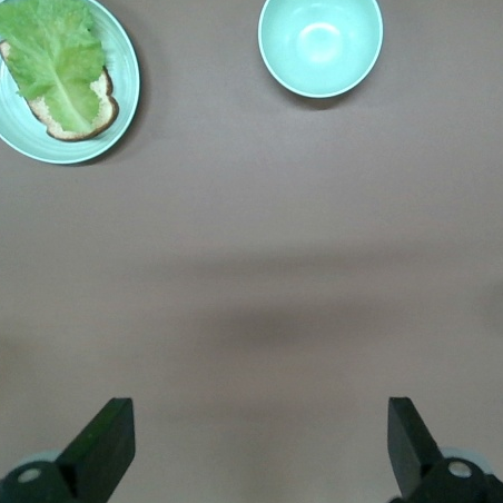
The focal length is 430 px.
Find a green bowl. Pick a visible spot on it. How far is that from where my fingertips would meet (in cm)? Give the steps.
Where the fingertips would meet: pixel (262, 407), depth ≈ 16.4 cm
Green bowl: pixel (321, 32), depth ≈ 50.3 cm
Forward = object depth − fingertip depth = 50.3 − 16.4 = 33.9 cm
Right of the fingertips ≈ 4.7 cm
Down from the fingertips ≈ -31.0 cm
Distance = √(forward² + right² + down²) = √(33.9² + 4.7² + (-31.0)²) = 46.2 cm
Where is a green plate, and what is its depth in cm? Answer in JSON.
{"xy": [122, 106], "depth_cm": 52.0}
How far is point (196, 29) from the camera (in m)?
0.512
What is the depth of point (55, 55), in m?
0.485
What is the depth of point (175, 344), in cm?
58.5
